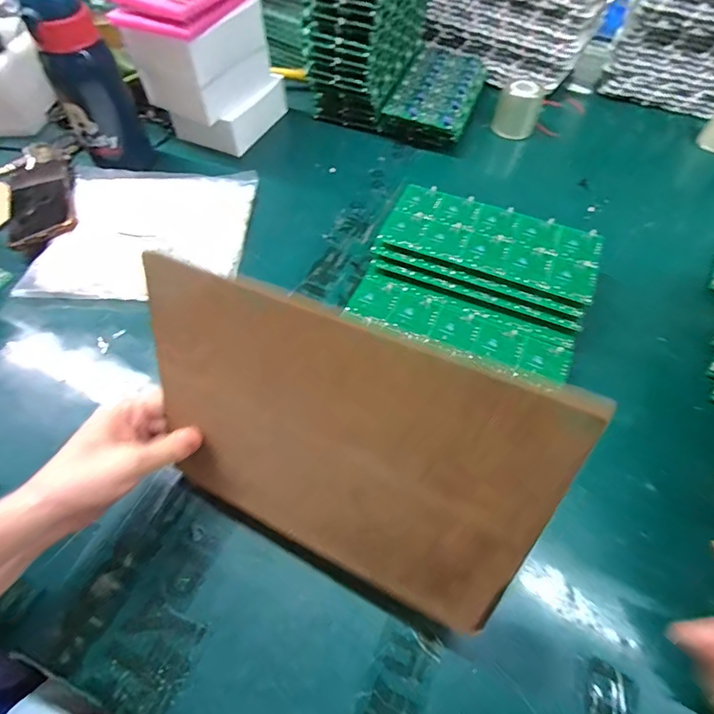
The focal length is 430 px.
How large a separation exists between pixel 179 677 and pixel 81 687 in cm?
6.5

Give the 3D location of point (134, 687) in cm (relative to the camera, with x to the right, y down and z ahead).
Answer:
(-15.1, 22.5, 29.1)

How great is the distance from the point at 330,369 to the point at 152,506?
23.4 cm

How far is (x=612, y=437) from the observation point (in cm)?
39.4

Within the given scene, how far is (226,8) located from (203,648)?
0.66 metres

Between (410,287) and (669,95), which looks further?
(669,95)

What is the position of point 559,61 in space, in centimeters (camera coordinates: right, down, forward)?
(31.9, -46.5, 67.3)

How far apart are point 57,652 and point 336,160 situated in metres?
0.62

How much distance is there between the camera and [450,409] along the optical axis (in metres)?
0.21

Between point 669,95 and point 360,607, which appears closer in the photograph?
point 360,607

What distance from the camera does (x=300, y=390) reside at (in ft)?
0.79

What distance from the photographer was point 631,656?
307mm

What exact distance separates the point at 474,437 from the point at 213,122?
57.3 cm

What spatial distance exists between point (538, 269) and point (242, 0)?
49.4 cm

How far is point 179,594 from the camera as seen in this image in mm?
322

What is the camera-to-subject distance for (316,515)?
29.5cm

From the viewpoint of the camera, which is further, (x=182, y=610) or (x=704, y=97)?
(x=704, y=97)

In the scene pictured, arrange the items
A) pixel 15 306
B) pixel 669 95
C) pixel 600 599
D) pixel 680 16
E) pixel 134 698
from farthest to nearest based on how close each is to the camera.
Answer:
1. pixel 669 95
2. pixel 680 16
3. pixel 15 306
4. pixel 600 599
5. pixel 134 698

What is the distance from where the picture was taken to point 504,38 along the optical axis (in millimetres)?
687

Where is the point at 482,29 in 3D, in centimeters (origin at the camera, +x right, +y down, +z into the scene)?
(20.5, -53.4, 69.7)

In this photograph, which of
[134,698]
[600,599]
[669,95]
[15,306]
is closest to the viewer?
[134,698]

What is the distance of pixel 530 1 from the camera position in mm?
646

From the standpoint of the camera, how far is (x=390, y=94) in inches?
24.87
